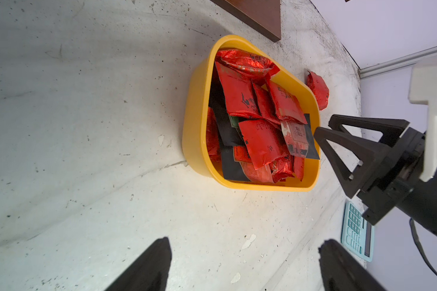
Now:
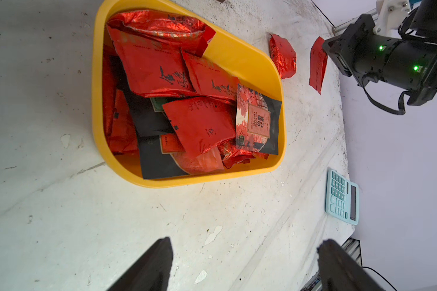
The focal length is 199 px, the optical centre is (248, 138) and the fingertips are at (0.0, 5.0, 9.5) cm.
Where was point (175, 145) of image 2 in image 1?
[243, 156]
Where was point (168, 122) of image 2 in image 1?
[240, 137]
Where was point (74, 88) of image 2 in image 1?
[171, 100]
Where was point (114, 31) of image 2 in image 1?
[217, 64]
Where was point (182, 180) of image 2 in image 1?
[244, 185]
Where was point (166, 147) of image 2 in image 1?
[237, 156]
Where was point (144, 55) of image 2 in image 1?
[232, 83]
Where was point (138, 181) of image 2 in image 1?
[220, 180]
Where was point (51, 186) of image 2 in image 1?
[147, 174]
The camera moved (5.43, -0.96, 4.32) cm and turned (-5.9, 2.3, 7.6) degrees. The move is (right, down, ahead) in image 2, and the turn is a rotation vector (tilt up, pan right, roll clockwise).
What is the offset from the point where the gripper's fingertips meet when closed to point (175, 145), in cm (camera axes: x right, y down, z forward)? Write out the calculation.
In image 1: (243, 156)
Lens distortion: small
Without the rotation = (243, 156) rotated by (5.9, -2.3, -7.6) degrees = (236, 137)
Disparity in x = 236 - 175 = 61 px
Pixels from centre = 236 - 248 = -12 px
Depth = (focal length * move right - pixels from centre * move ahead) / disparity = (199 * 5.43 - (-12) * 4.32) / 61 = (1080.57 - (-51.84)) / 61 = 1132.41 / 61 = 18.6 cm
Right of the camera = (x - centre x) * depth / focal length = (175 - 248) * 18.6 / 199 = -6.8 cm
Down from the camera = (y - centre y) * depth / focal length = (145 - 138) * 18.6 / 199 = 0.7 cm
From the fingertips = (right, down, depth) - fingertips = (-6.8, 0.7, 18.6) - (0.0, 5.0, 9.5) = (-6.8, -4.3, 9.1) cm
Is that point where the fingertips would close? no
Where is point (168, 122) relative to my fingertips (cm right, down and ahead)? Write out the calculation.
In image 1: (240, 137)
Lens distortion: small
Without the rotation = (240, 137) rotated by (5.9, -2.3, -7.6) degrees = (231, 118)
Disparity in x = 231 - 168 = 63 px
Pixels from centre = 231 - 248 = -17 px
Depth = (focal length * move right - pixels from centre * move ahead) / disparity = (199 * 5.43 - (-17) * 4.32) / 63 = (1080.57 - (-73.44)) / 63 = 1154.01 / 63 = 18.3 cm
Right of the camera ~ -7.3 cm
Down from the camera ~ -1.3 cm
From the fingertips = (right, down, depth) - fingertips = (-7.3, -1.3, 18.3) - (0.0, 5.0, 9.5) = (-7.3, -6.3, 8.8) cm
Is that point where the fingertips would close? no
